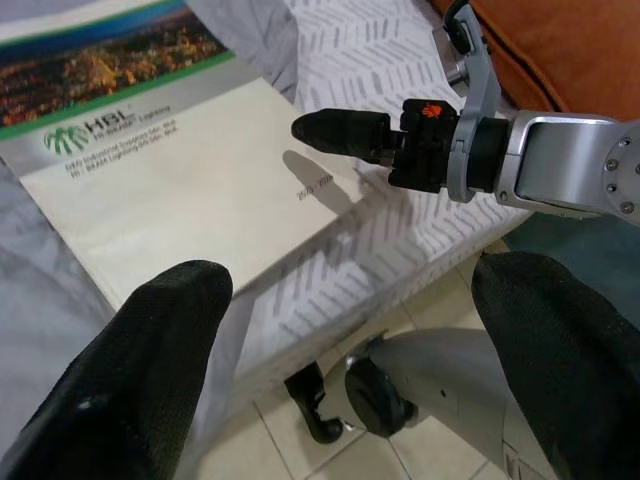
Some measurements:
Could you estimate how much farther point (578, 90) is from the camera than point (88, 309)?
~7.8 inches
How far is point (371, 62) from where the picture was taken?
~17.5 inches
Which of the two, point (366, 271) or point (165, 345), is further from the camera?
Point (366, 271)
